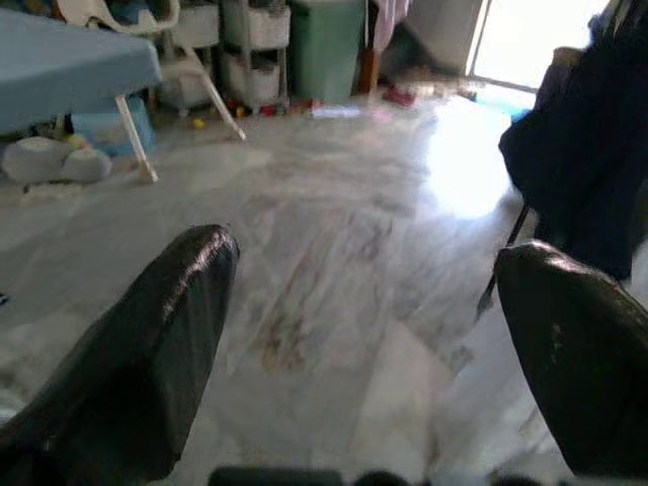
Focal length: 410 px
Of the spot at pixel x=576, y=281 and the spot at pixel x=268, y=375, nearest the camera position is the spot at pixel x=576, y=281.
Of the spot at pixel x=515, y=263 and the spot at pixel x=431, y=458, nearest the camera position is the spot at pixel x=515, y=263.
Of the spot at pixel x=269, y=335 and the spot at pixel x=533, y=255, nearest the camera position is the spot at pixel x=533, y=255.
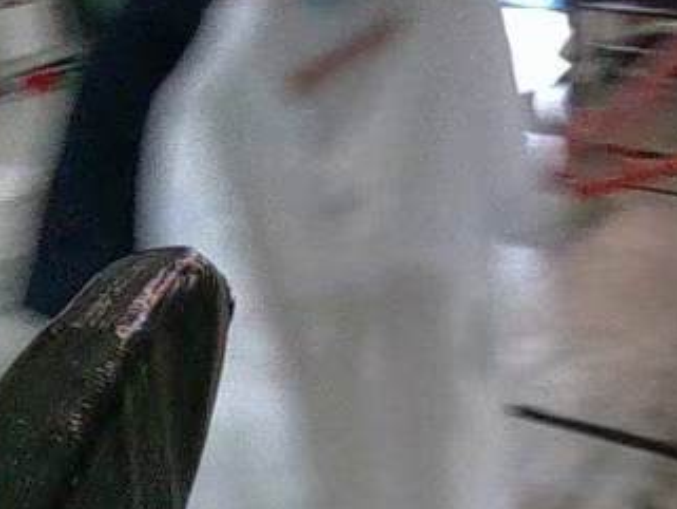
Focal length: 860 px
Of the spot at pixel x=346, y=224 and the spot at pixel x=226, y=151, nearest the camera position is the spot at pixel x=226, y=151.
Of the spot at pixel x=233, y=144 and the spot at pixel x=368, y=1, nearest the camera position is the spot at pixel x=233, y=144.
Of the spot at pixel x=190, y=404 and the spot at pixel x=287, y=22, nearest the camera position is the spot at pixel x=190, y=404.
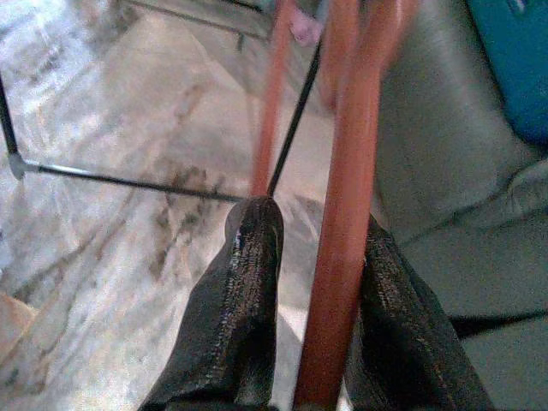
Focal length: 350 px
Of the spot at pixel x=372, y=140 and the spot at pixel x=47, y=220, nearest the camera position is the spot at pixel x=372, y=140.
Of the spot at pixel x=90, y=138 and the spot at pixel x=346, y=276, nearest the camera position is the spot at pixel x=346, y=276.
